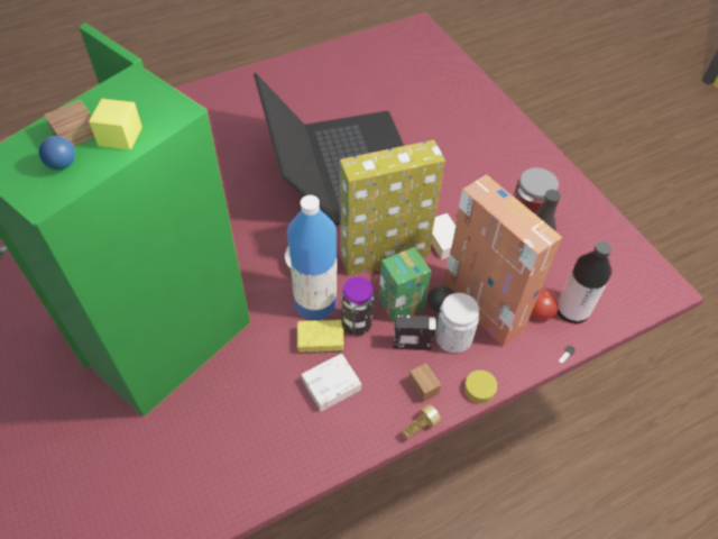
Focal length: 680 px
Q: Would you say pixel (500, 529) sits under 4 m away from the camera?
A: Yes.
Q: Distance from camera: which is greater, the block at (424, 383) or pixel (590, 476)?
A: Pixel (590, 476).
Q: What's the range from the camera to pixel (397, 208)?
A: 1.34 m.
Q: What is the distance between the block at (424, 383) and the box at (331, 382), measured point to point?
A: 0.17 m.
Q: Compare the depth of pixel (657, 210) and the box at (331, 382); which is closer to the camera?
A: The box at (331, 382).
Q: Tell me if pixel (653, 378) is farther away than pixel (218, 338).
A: Yes.
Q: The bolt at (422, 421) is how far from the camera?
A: 1.25 m.
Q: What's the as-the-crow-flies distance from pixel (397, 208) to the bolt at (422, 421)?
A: 0.41 m.
